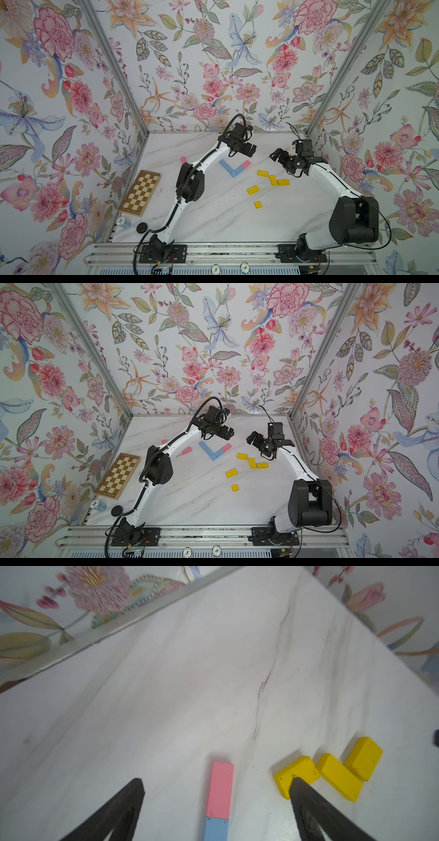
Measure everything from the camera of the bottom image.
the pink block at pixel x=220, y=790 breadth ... 2.9 centimeters
